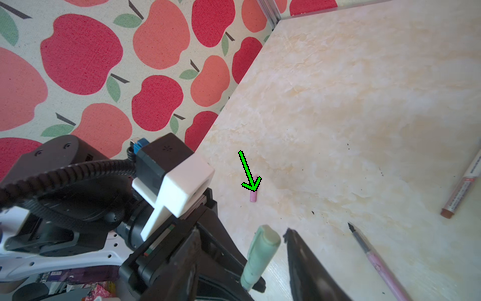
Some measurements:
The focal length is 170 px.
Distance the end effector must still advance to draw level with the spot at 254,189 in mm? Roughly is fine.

252 mm

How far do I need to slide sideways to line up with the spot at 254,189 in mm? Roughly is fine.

32 mm to the right

